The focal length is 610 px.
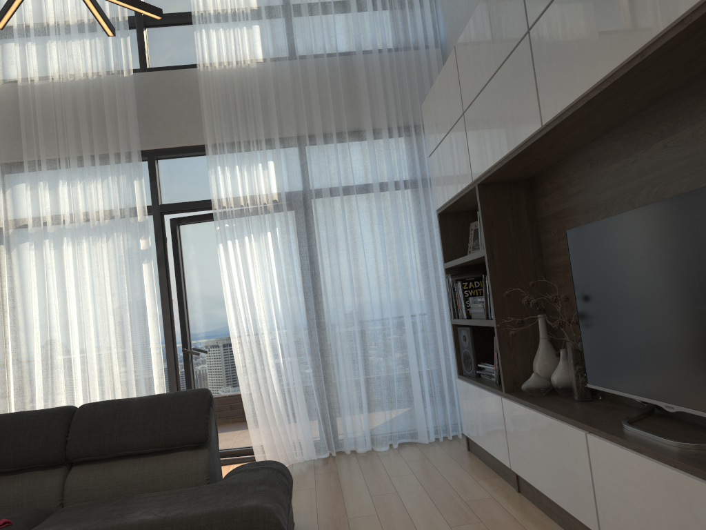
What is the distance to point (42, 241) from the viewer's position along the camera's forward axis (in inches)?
177

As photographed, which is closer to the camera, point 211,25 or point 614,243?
point 614,243

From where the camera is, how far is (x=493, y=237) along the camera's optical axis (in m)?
3.35

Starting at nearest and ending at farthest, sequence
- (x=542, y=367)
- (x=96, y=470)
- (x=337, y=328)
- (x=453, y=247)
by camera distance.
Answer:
(x=96, y=470)
(x=542, y=367)
(x=453, y=247)
(x=337, y=328)

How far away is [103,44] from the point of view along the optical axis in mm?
4624

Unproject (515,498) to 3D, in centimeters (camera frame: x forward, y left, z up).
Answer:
(317, -84, -121)

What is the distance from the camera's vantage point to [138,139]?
15.2ft

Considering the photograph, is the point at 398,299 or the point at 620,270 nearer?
the point at 620,270

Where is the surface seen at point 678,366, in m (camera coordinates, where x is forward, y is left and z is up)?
(2.01, -1.07, -0.33)

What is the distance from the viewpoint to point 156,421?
113 inches

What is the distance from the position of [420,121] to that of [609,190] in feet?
7.83

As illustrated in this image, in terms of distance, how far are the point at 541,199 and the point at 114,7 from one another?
351cm

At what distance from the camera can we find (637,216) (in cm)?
215

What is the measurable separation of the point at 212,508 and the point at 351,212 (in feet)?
9.32

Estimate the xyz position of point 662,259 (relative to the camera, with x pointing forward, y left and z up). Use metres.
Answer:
(2.03, -1.03, 0.02)

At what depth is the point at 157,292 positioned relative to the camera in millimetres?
4799

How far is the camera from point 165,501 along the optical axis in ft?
7.88

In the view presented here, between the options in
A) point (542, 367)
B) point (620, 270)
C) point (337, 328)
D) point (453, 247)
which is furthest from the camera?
point (337, 328)

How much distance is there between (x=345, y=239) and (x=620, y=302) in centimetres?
258

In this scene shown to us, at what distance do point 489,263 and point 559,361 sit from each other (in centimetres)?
65

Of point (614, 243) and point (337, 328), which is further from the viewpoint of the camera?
point (337, 328)

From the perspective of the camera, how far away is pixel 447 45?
4.83 metres

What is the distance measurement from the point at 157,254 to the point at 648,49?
153 inches
